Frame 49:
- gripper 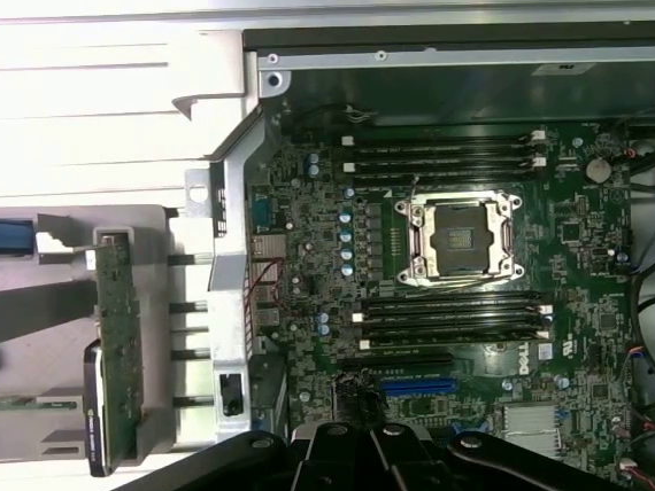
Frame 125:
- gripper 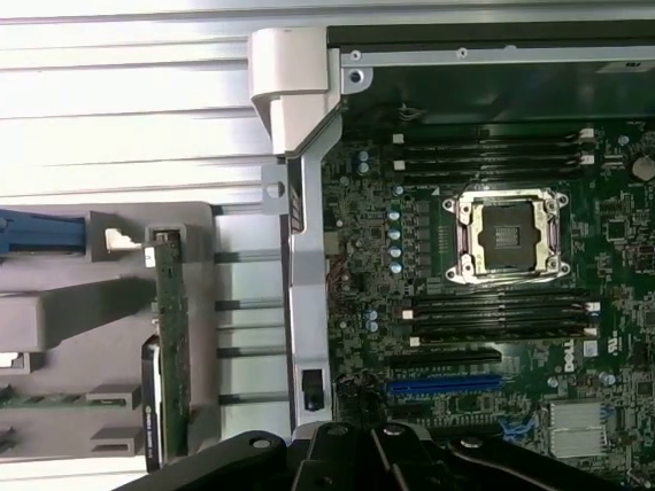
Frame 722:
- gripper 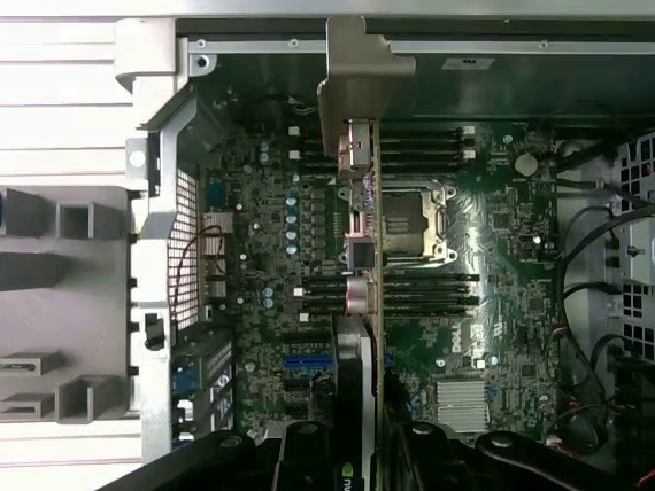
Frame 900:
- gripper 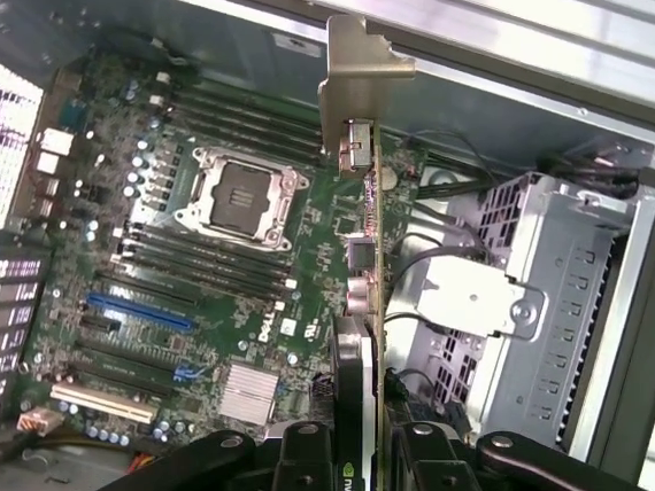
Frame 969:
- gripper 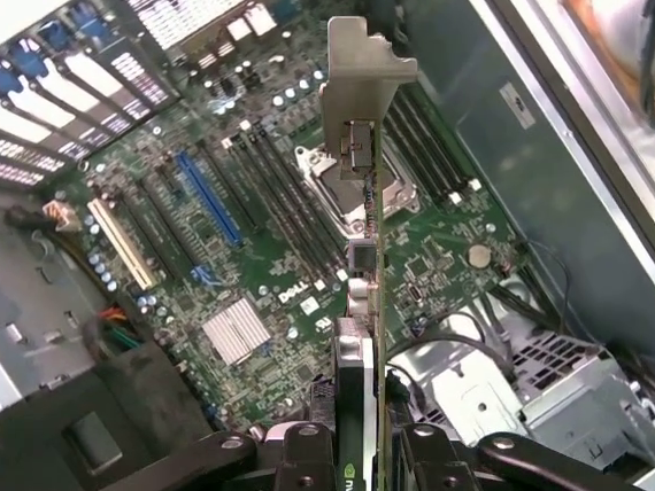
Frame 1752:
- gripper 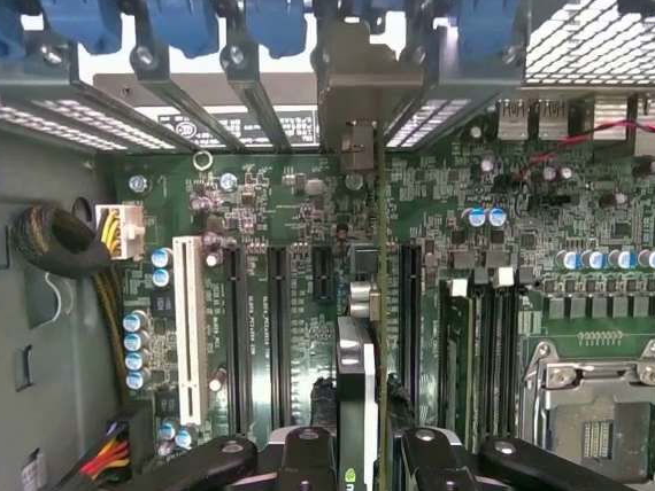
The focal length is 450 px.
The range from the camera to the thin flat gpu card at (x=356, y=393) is 131 millimetres.
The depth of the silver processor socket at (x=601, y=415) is 217 millimetres.
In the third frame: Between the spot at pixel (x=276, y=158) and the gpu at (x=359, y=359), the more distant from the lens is the spot at pixel (x=276, y=158).
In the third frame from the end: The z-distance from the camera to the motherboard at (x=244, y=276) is 387 millimetres.
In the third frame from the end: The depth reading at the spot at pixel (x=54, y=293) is 387 millimetres.
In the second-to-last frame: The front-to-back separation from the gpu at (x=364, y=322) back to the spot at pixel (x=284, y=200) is 239 millimetres.
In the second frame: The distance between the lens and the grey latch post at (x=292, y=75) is 209 millimetres.
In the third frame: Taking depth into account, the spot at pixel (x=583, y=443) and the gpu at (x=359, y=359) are 356 millimetres apart.
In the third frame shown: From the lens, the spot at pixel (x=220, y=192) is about 387 millimetres away.
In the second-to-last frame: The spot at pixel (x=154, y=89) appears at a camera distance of 361 millimetres.
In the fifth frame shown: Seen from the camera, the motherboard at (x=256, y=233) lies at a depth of 391 millimetres.
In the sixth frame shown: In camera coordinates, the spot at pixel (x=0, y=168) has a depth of 148 millimetres.
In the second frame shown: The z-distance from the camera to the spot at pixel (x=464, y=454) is 98 millimetres.
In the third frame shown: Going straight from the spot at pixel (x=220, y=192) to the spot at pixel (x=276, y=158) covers 56 millimetres.
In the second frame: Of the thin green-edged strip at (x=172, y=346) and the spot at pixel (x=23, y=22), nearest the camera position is the thin green-edged strip at (x=172, y=346).
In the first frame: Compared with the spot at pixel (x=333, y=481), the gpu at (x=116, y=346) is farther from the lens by 225 millimetres.
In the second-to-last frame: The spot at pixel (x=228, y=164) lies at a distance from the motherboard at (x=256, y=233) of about 64 millimetres.
